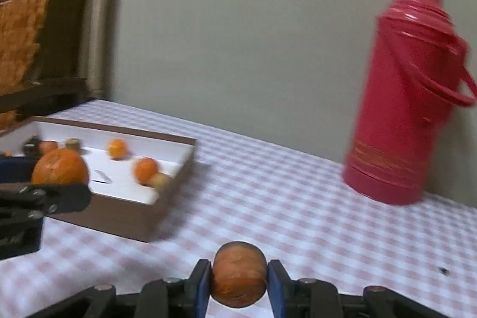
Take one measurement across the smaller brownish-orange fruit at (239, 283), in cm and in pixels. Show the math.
Actual size ≈ 3.1 cm
Edge pixels: (239, 241), (239, 308)
Size in pixels = 308 - 241 = 67 px
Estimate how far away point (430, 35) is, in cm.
35.6
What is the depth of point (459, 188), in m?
0.540
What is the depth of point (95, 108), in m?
0.741
